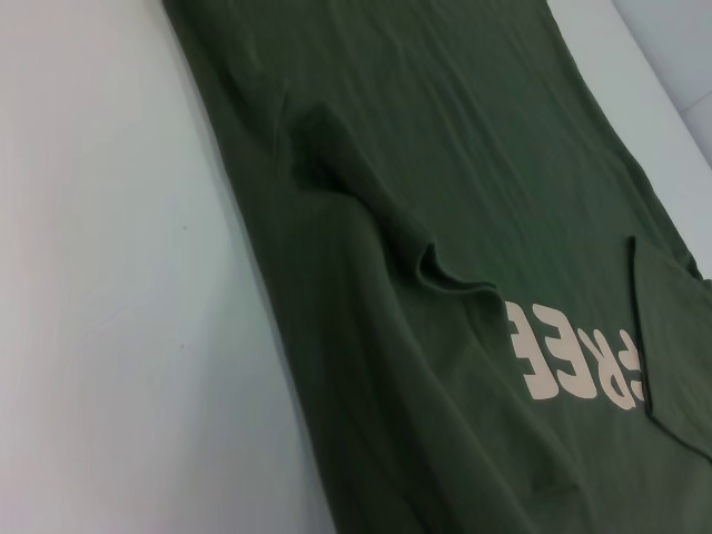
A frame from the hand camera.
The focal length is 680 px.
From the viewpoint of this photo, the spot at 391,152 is 14 in away.
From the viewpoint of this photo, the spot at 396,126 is 15 in away.
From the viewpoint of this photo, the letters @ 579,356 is 15 in away.
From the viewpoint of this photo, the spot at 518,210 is 16 in away.
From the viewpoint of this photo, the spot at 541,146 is 20 in away.
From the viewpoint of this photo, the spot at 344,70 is 14 in away.
